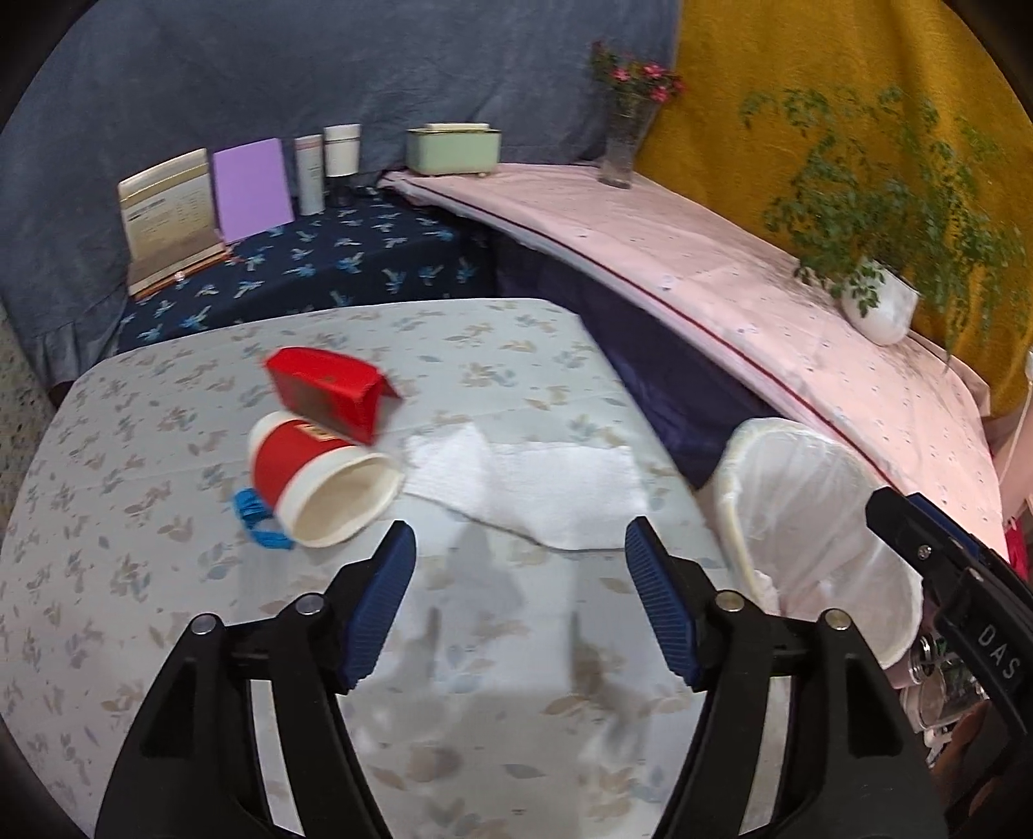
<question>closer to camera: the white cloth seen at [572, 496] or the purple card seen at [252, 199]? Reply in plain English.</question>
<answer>In the depth comparison of the white cloth seen at [572, 496] and the purple card seen at [252, 199], the closer one is the white cloth.</answer>
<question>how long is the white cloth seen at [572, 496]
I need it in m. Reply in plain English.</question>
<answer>The estimated length of the white cloth seen at [572, 496] is 0.152 m.</answer>
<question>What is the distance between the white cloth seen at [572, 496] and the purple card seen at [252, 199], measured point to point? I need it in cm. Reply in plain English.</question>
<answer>A string stretched from the white cloth seen at [572, 496] to the purple card seen at [252, 199] would measure 84.3 cm.</answer>
